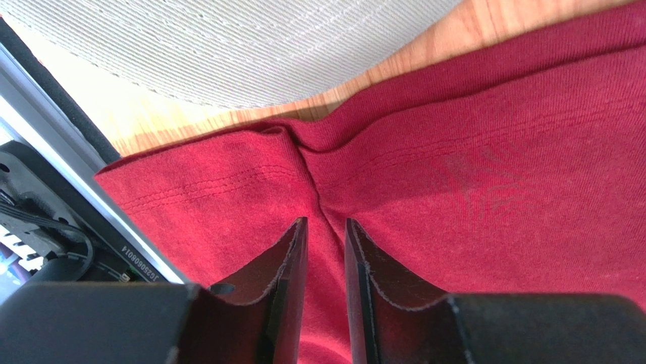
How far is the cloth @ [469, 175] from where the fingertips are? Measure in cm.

roughly 6.6 cm

